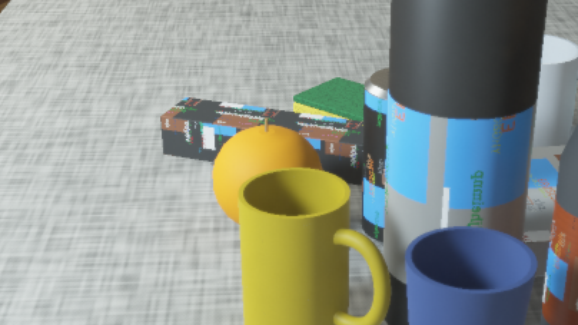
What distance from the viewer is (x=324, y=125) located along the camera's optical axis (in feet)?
2.736

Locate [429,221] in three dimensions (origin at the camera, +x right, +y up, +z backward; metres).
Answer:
(0.083, -0.034, -0.569)

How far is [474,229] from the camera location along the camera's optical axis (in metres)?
0.507

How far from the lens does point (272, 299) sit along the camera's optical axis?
1.897 feet

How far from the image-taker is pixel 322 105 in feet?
2.877

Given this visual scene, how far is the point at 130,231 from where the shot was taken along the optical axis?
748mm

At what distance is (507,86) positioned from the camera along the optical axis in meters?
0.532

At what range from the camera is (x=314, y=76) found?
1051 millimetres

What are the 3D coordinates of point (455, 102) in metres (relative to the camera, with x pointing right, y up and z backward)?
(0.092, 0.033, -0.534)

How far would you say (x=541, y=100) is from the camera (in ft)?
2.665

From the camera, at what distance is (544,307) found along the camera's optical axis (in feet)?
1.843
